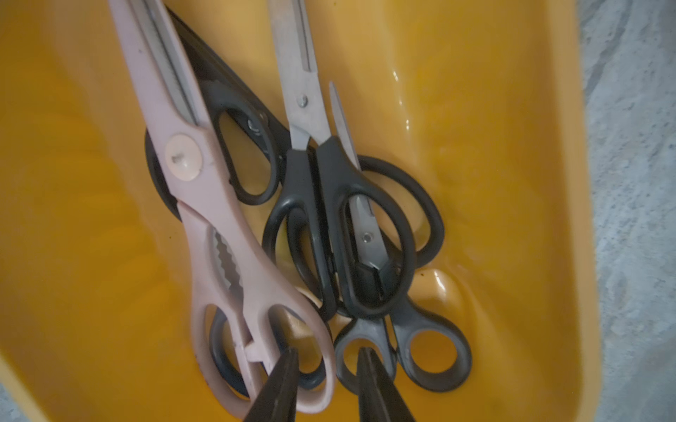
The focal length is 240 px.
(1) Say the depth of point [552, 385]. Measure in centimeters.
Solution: About 8 centimeters from the camera.
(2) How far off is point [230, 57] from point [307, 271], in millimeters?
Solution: The distance is about 101 millimeters.
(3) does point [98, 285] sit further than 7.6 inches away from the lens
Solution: No.
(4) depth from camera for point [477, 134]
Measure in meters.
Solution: Approximately 0.08 meters.
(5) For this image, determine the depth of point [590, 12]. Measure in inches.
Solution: Approximately 4 inches.
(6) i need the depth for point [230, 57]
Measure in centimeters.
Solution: The camera is 11 centimeters from point [230, 57].
